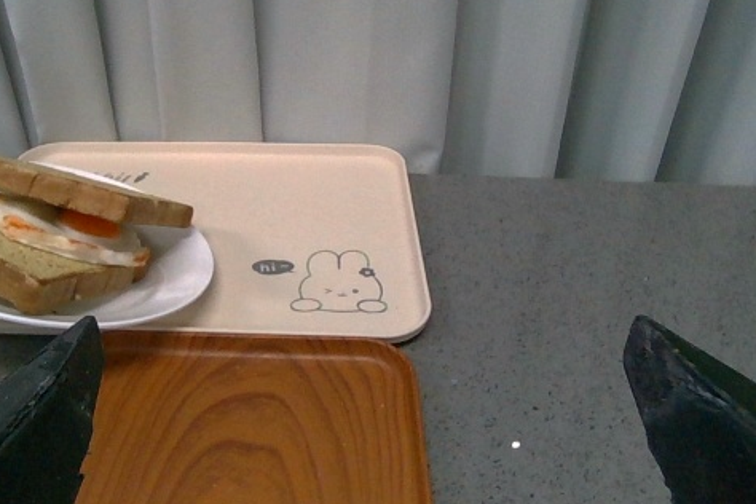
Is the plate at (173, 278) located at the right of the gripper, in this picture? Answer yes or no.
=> No
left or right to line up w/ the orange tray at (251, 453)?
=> Left
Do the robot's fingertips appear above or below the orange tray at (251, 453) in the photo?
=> Above
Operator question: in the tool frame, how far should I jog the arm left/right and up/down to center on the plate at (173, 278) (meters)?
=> Left: 0.102 meters / down: 0.223 meters
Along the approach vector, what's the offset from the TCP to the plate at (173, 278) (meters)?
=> 0.298 meters
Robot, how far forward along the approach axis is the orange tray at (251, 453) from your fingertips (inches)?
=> 6.1 inches
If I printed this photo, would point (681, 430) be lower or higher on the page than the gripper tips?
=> Lower
